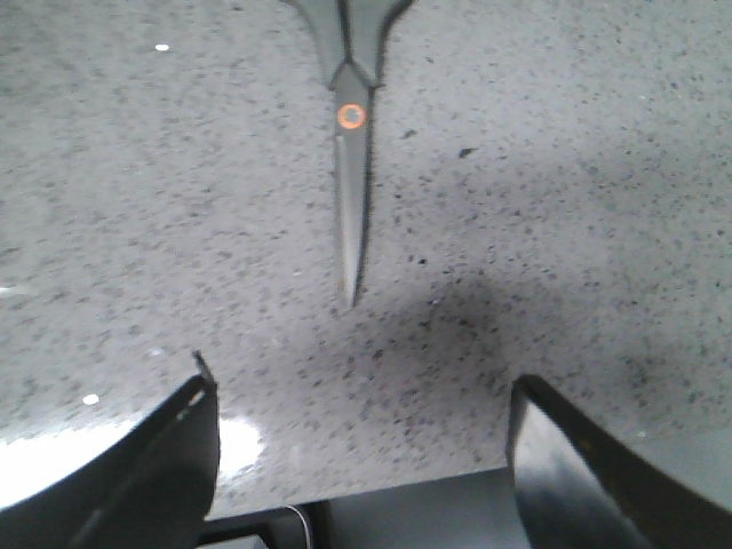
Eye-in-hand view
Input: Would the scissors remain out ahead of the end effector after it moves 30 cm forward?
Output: no
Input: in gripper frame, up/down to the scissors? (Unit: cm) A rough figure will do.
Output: Jog 8 cm up.
